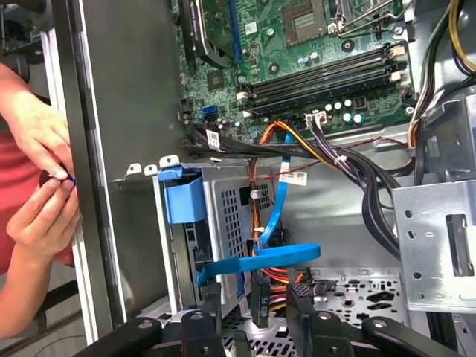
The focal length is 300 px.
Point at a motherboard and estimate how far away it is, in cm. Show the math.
Location: (263, 61)
Edge pixels: (181, 71), (408, 71)
Size in the image = 408 - 181 = 227 px
Actual size ~ 25.0 cm
Distance = focal length * actual size / size in the image = 300 * 25.0 / 227 = 33.0 cm
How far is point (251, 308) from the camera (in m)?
0.16
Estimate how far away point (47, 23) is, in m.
0.50
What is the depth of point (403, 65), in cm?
25.1
